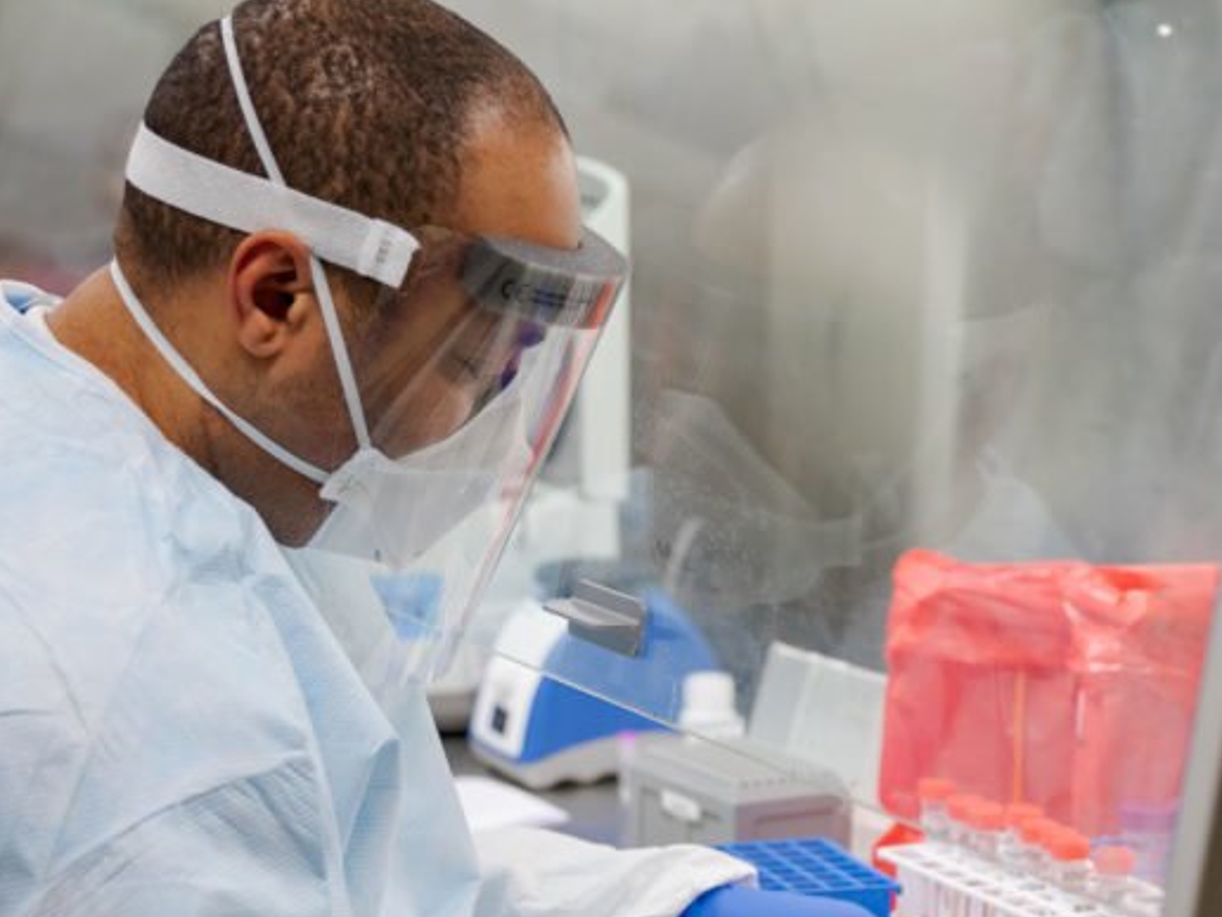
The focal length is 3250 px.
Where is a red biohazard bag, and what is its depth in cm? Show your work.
Position in the image: (1045, 685)
Endpoints: (889, 685), (1197, 683)
Size in pixels = √((1197 − 889)² + (685 − 683)²) = 308 px
Real size ≈ 17.1 cm
Depth = focal length × real size ÷ size in pixels = 3250 × 17.1 ÷ 308 = 180.4 cm
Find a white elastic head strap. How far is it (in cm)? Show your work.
Position in the image: (268, 212)
Endpoints: (223, 17), (370, 451)
Size in pixels = √((370 − 223)² + (451 − 17)²) = 458 px
Real size ≈ 21.4 cm
Depth = focal length × real size ÷ size in pixels = 3250 × 21.4 ÷ 458 = 151.9 cm
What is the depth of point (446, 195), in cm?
153.4
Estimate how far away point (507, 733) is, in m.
2.252
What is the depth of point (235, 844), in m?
1.419
